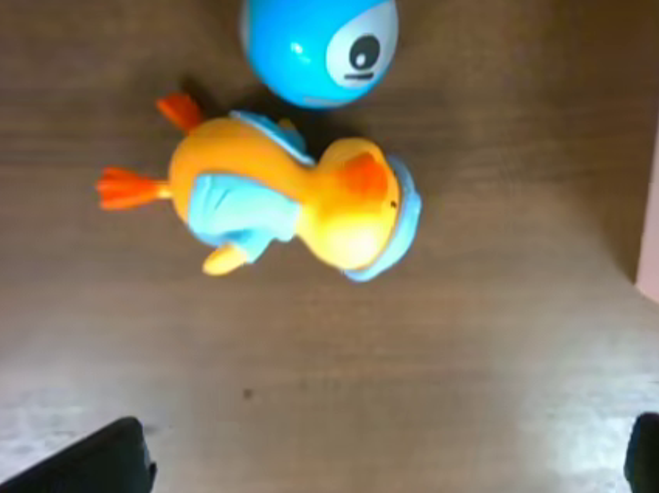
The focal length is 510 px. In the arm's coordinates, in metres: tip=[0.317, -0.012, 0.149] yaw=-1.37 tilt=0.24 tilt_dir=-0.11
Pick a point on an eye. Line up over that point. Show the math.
Eye: at (365, 51)
Where the gripper would land: (371, 280)
Gap right in the image ≈ -0.002 m
Gap up in the image ≈ 0.088 m
Image right, in the arm's axes = (cos(yaw), sin(yaw)) = (cos(-1.37), sin(-1.37)) = (0.199, -0.980)
Image up, in the arm's axes = (-sin(yaw), cos(yaw)) = (0.980, 0.199)
Move = gap right * image right + gap up * image up = -0.002 * (0.199, -0.980) + 0.088 * (0.980, 0.199) = (0.086, 0.019) m
Goal = tip + move = (0.317, -0.012) + (0.086, 0.019) = (0.403, 0.007) m
Distance to move = sqrt(0.086^2 + 0.019^2) = 0.088 m
Lined up before the move (within 0.02 m)? 0.088 >= 0.02, so no
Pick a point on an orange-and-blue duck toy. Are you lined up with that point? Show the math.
Orange-and-blue duck toy: at (282, 194)
Where the gripper would land: (371, 280)
Gap right in the image ≈ -0.034 m
Gap up in the image ≈ 0.037 m
Image right, in the arm's axes = (cos(yaw), sin(yaw)) = (cos(-1.37), sin(-1.37)) = (0.199, -0.980)
Image up, in the arm's axes = (-sin(yaw), cos(yaw)) = (0.980, 0.199)
Move = gap right * image right + gap up * image up = -0.034 * (0.199, -0.980) + 0.037 * (0.980, 0.199) = (0.029, 0.041) m
Goal = tip + move = (0.317, -0.012) + (0.029, 0.041) = (0.346, 0.029) m
Distance to move = sqrt(0.029^2 + 0.041^2) = 0.050 m
Lined up (within 0.02 m)? 0.050 >= 0.02, so no
